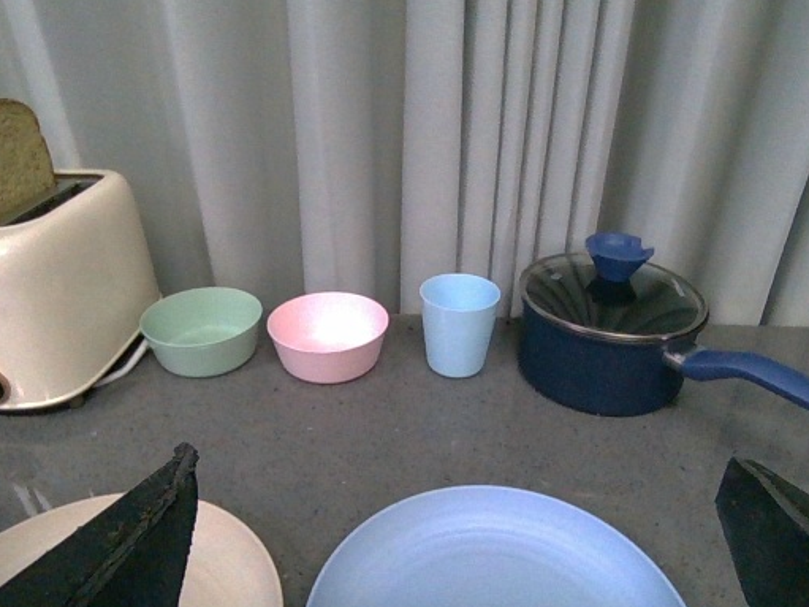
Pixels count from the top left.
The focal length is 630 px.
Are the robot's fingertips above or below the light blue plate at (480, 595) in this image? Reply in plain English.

In the image, the robot's fingertips are above the light blue plate at (480, 595).

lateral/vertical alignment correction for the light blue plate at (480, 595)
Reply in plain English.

4.2 centimetres right and 27.5 centimetres down, then it's aligned.

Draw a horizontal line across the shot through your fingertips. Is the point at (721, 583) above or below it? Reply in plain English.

In the shot, the point at (721, 583) is below the fingertips.

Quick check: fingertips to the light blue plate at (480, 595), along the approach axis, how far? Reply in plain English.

Looks like 18.8 centimetres.

